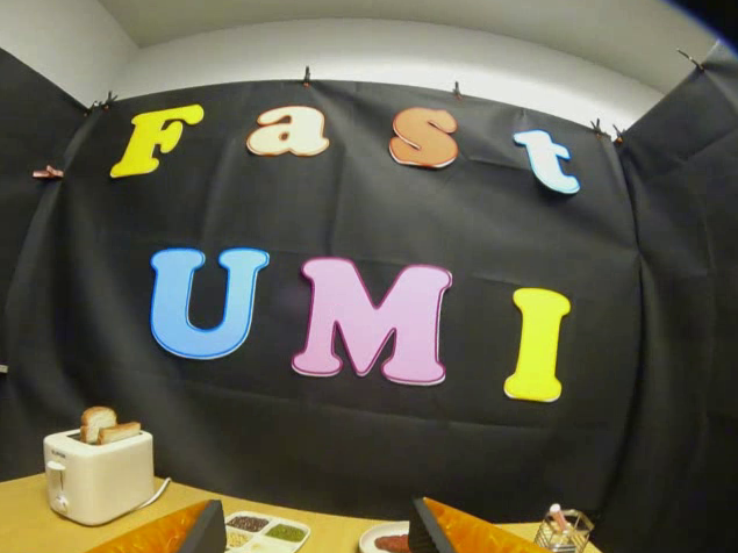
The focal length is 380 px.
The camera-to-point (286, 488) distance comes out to 67.3 cm.
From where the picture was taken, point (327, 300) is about 81.0 cm away.
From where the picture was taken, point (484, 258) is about 85.3 cm away.
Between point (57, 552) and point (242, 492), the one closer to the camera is point (57, 552).
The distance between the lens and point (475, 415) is 73.3 cm.
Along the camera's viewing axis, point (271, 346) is 77.9 cm out.
